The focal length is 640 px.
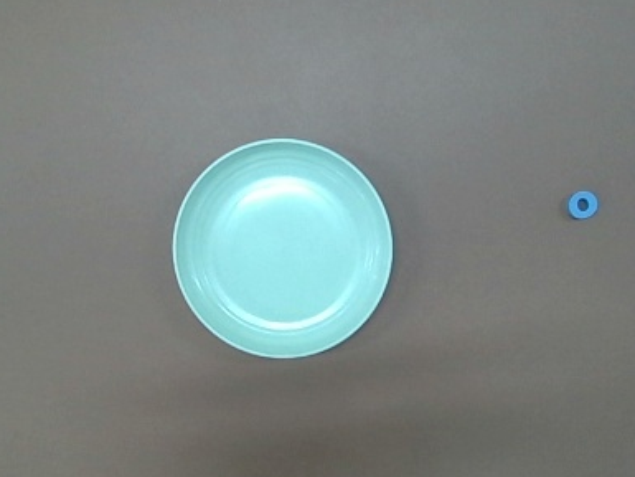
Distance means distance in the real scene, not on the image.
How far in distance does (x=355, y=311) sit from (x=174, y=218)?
190mm

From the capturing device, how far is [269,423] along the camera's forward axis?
1.990 feet

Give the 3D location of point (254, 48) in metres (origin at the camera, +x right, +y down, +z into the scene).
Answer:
(-0.058, -0.172, 0.589)

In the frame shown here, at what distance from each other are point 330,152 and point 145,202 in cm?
18.0

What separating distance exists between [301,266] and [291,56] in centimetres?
19.0

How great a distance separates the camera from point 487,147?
1.942 feet

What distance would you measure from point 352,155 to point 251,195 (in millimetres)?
99

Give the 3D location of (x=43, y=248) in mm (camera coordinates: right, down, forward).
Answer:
(-264, 9, 600)

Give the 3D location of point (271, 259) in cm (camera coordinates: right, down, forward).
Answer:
(-4.3, 2.0, 59.2)

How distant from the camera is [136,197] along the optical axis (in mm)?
597

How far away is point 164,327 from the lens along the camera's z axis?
60.3cm

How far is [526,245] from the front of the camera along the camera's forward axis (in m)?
0.596

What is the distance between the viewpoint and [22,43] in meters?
0.591

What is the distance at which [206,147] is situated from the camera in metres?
0.594

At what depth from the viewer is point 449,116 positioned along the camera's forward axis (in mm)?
591

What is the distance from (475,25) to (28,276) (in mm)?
476

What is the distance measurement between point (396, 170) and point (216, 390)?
268 millimetres

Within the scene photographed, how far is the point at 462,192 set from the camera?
1.949 ft
